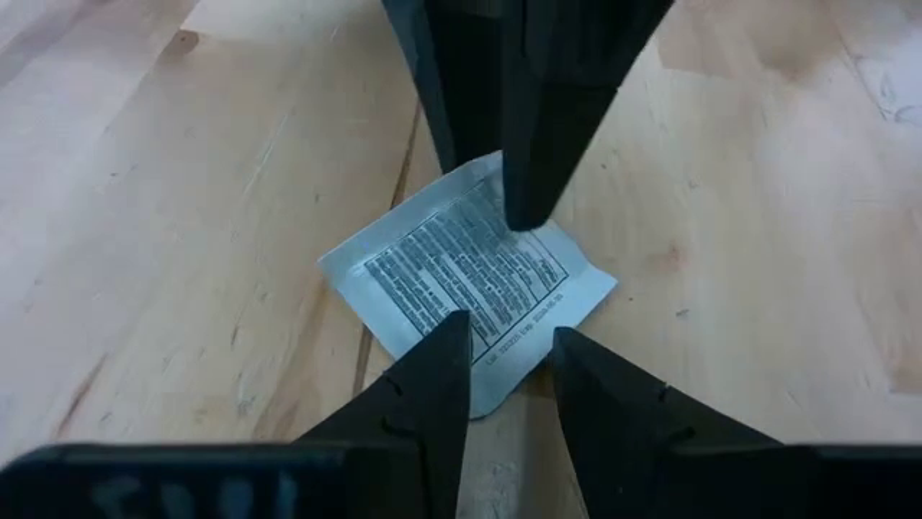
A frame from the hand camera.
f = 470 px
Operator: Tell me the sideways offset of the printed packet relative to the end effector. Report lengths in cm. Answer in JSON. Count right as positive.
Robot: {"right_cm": -1.0}
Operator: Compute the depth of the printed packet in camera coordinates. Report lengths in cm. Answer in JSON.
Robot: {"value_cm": 10.4}
